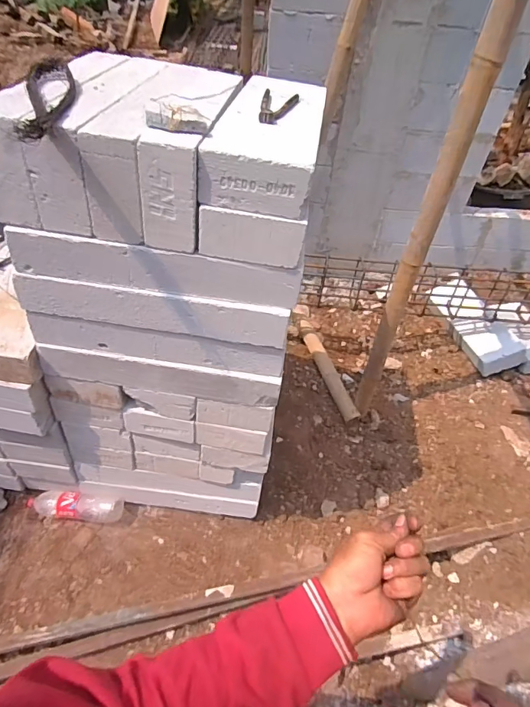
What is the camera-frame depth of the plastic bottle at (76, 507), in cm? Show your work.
Edges: (27, 502), (124, 510)
Actual size across the view ~ 32.5 cm
Size in pixels = sqrt((124 - 27)**2 + (510 - 502)**2) = 97 px
Focal length ~ 440 px
Depth = focal length * actual size / size in pixels = 440 * 32.5 / 97 = 147.4 cm
